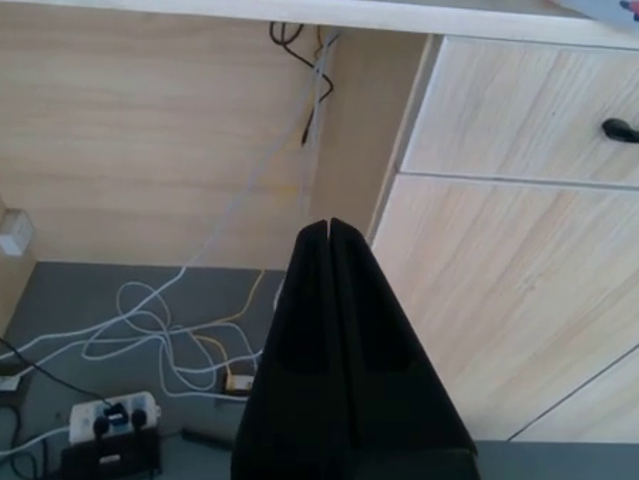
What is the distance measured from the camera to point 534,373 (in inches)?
29.69

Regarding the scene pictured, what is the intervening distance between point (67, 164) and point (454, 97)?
2.797ft

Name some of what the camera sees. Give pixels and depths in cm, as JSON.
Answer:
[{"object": "power strip", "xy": [113, 416], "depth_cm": 92.3}]

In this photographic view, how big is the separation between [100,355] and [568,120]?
1036 millimetres

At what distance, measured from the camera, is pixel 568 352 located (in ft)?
2.299

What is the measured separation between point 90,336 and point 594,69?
1.090 m

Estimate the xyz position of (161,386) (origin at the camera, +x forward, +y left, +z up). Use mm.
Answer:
(1030, 354, -332)

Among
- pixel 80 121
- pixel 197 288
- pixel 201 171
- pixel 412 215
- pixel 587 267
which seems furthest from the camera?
pixel 197 288

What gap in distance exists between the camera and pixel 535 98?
370 mm

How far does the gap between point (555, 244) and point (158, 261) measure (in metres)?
0.966

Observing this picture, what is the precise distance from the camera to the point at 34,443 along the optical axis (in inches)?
36.09

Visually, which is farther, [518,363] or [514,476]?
[514,476]

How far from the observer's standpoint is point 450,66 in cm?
34.8

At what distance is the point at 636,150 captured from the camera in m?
0.409

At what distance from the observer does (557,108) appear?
0.379 m

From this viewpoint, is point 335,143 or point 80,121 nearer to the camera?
point 335,143

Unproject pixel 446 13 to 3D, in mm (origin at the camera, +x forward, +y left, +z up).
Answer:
(320, -85, 151)

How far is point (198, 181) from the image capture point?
1.009 m
